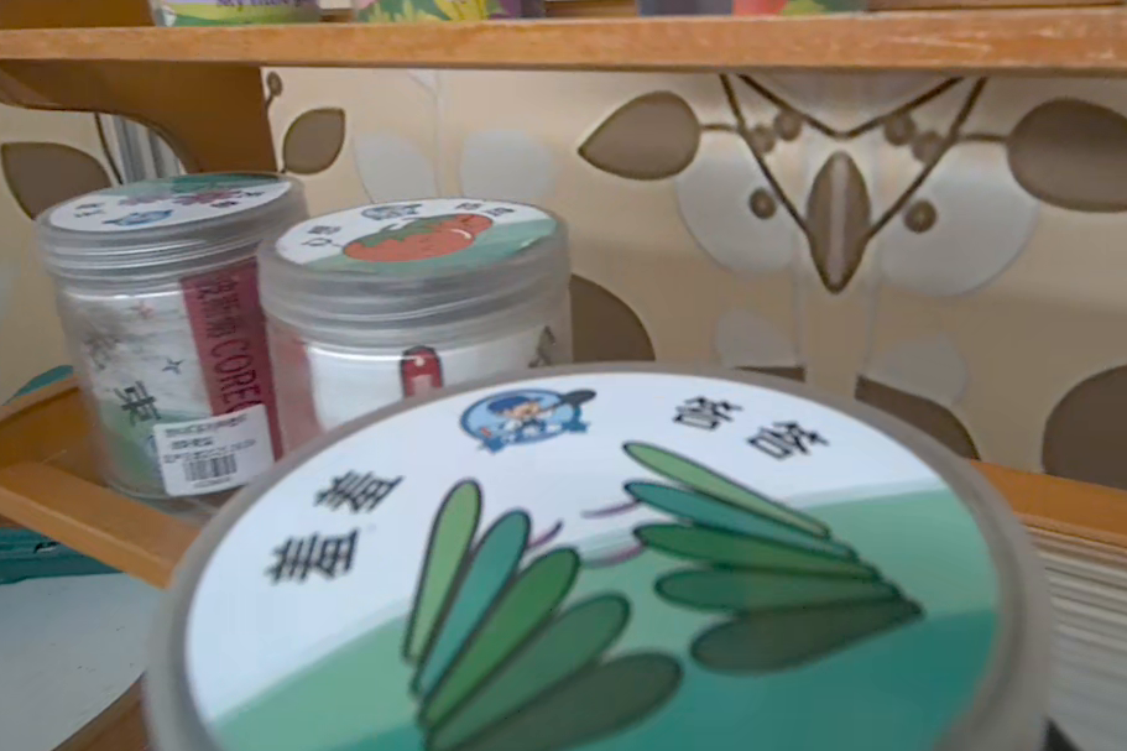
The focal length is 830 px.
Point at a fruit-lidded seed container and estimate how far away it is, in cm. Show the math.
Position in the image: (595, 665)
Endpoints: (147, 707), (1043, 707)
Size in the image = 1043 - 147 = 896 px
True size: about 7.3 cm
Depth = focal length * true size / size in the image = 830 * 7.3 / 896 = 6.8 cm
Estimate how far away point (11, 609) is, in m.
0.471
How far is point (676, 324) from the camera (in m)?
0.545
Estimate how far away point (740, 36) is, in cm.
15.4
